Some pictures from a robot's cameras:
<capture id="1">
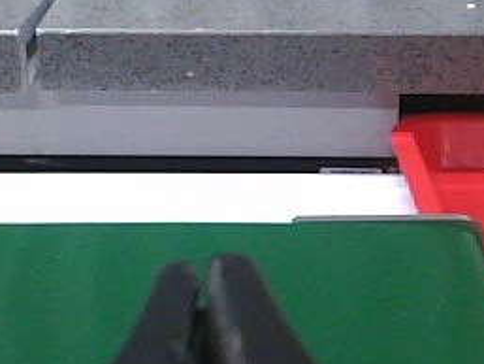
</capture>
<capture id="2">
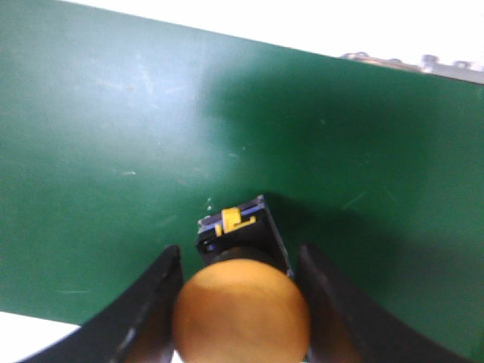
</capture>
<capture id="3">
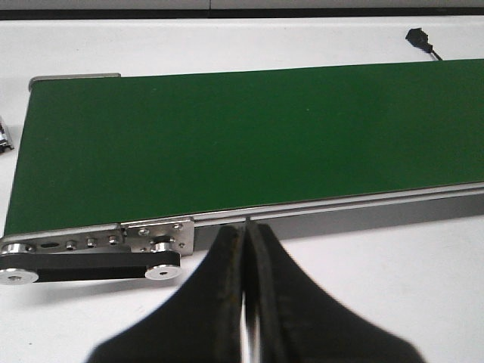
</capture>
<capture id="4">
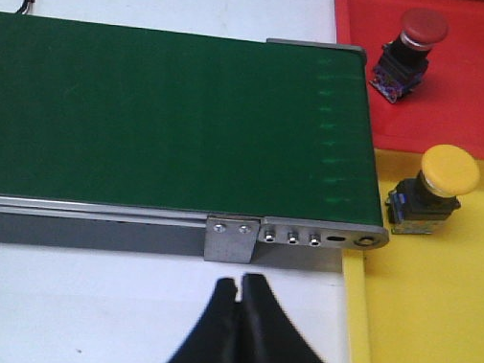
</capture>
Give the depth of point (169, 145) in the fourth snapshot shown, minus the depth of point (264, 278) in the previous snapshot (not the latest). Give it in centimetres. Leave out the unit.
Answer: 22
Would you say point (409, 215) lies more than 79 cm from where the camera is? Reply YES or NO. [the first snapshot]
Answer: NO.
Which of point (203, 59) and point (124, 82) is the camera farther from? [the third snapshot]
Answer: point (203, 59)
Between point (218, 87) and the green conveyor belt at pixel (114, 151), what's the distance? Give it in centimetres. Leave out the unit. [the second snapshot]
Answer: 6
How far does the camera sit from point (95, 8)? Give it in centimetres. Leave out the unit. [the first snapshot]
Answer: 56
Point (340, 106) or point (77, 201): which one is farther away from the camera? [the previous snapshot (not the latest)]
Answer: point (340, 106)
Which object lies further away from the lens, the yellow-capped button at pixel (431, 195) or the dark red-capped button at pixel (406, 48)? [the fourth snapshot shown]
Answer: dark red-capped button
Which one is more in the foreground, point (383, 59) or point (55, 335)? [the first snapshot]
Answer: point (55, 335)
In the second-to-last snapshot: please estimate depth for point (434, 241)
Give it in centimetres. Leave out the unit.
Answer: 36
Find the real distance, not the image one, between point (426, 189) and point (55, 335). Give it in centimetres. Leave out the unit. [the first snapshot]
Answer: 24
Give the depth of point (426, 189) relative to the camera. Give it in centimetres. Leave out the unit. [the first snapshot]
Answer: 50
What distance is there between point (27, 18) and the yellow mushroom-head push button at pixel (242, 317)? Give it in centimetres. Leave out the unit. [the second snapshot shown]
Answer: 15
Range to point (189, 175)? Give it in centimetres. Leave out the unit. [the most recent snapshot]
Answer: 29
